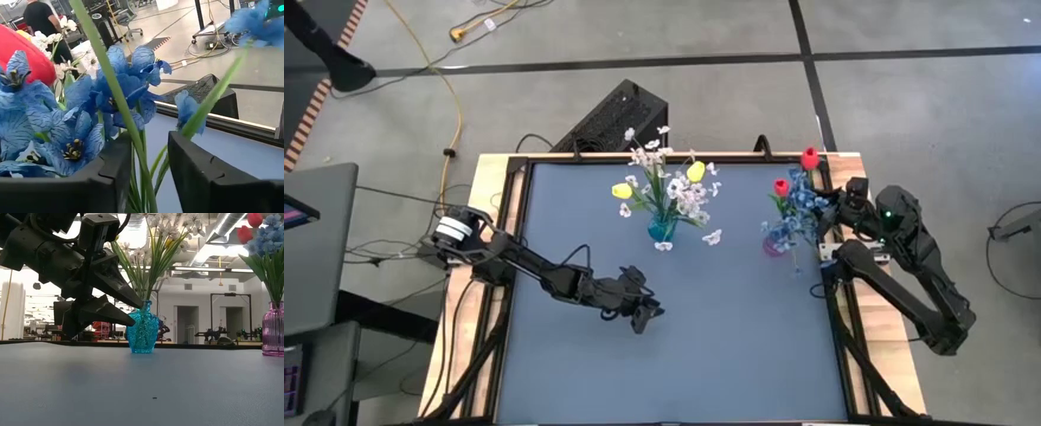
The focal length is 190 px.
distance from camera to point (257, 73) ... 1.9 m
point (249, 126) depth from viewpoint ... 0.4 m
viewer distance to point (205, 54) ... 2.6 m
